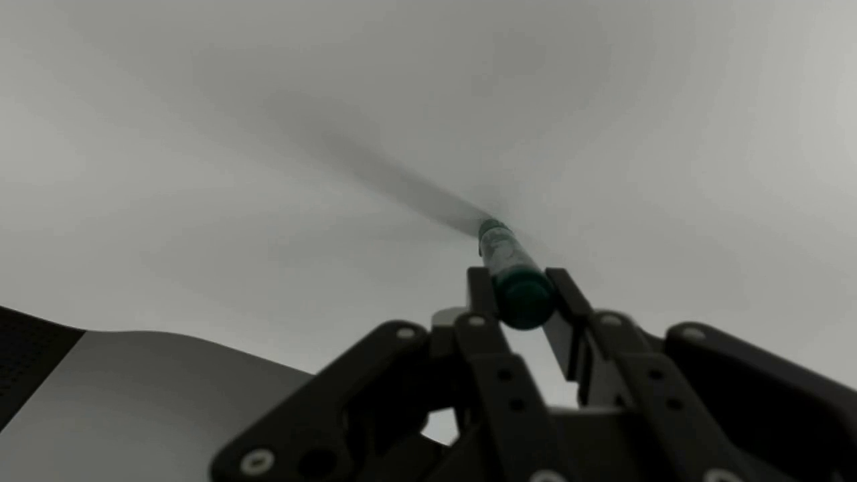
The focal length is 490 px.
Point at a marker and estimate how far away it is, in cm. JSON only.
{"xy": [522, 283], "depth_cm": 14.9}
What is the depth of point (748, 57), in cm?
21.1
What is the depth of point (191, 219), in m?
0.268
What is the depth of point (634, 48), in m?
0.210
